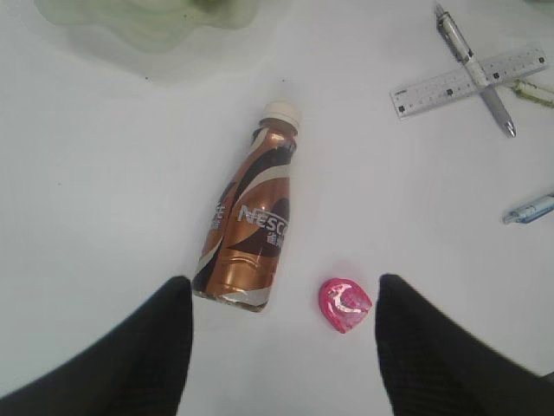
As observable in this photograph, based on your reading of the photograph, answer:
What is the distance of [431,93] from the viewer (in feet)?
1.328

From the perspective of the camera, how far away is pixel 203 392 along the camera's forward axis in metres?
0.330

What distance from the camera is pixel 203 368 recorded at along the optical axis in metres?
0.333

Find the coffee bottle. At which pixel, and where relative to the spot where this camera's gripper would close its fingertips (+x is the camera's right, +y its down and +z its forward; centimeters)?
(251, 234), offset (-2.1, -0.3, 17.9)

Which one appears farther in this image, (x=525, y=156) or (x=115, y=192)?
(x=525, y=156)

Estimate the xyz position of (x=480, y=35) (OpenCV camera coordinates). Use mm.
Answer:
(203, -158, 430)

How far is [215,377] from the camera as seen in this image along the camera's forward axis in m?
0.333

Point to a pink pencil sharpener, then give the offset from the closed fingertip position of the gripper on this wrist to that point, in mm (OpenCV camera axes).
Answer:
(344, 304), offset (52, 58, 225)

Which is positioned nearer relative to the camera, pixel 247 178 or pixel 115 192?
pixel 247 178

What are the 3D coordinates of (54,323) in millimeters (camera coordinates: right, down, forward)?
(-166, 97, 320)

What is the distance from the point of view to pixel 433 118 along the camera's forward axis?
1.330 feet

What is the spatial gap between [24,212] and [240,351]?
0.651 ft

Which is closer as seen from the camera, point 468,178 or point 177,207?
point 177,207

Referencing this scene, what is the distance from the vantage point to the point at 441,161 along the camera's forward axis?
399mm

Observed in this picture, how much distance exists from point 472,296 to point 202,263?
0.243m

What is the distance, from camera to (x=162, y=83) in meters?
0.366

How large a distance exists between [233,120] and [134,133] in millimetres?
83

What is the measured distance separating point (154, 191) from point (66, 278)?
0.092 meters

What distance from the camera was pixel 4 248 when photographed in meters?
0.323
